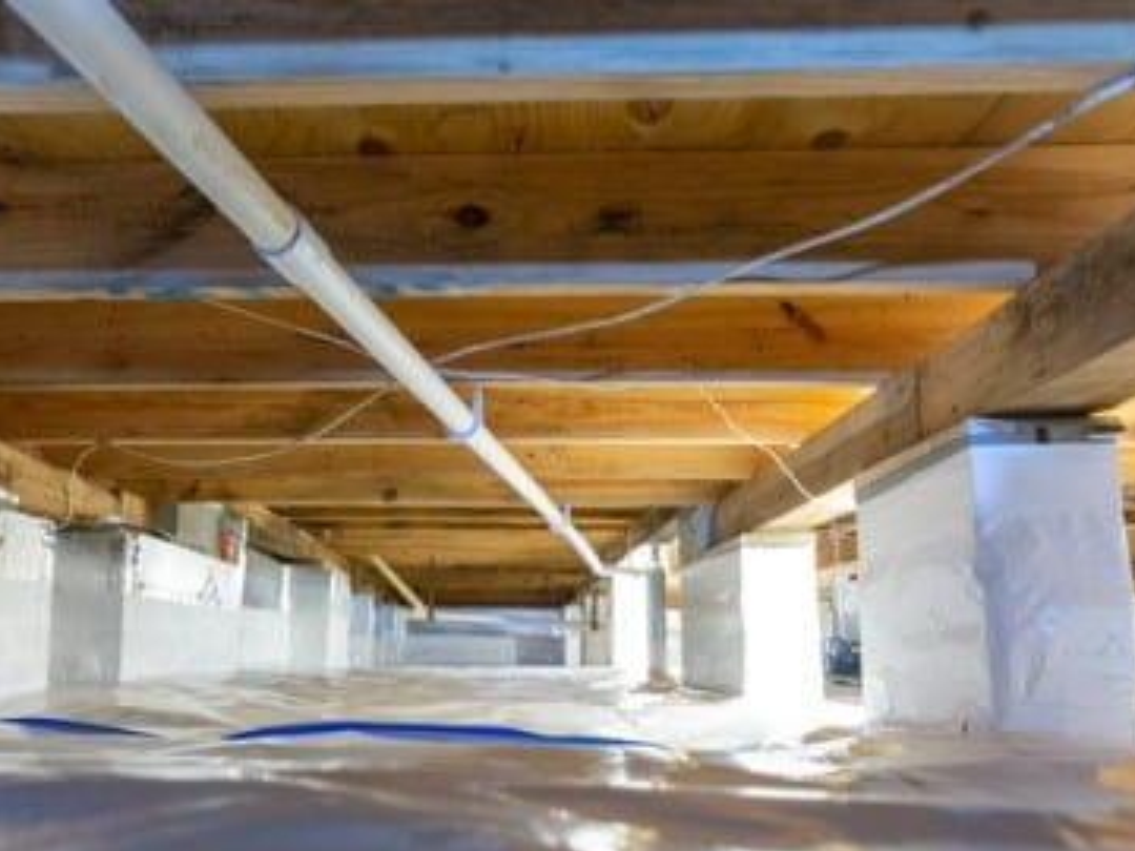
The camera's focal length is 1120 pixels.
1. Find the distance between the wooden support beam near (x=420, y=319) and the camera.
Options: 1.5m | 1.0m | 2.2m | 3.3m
2.2m
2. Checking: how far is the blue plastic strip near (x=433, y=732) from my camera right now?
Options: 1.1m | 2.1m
2.1m
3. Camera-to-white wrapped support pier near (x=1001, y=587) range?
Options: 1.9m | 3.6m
1.9m
